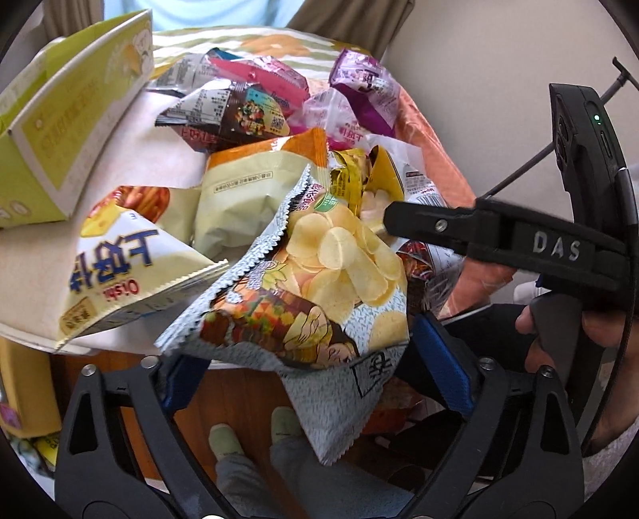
Q1. How far away does the point at (284, 163) sit from the point where this was shot? Reply in plain English.
A1. Maybe 16.6 centimeters.

Q2. How far away does the point at (197, 58) sit from the point where this was shot? Reply in plain English.
A2. Maybe 21.6 centimeters.

Q3. How far away does the point at (469, 133) sit from the point where this was shot? Reply in plain English.
A3. Maybe 65.2 centimeters.

Q4. How far away does the point at (231, 154) sit from the point where this was shot? Reply in plain English.
A4. Maybe 17.5 centimeters.

Q5. How far away does the point at (469, 164) sit from the point where this was shot? Reply in plain English.
A5. Maybe 67.9 centimeters.

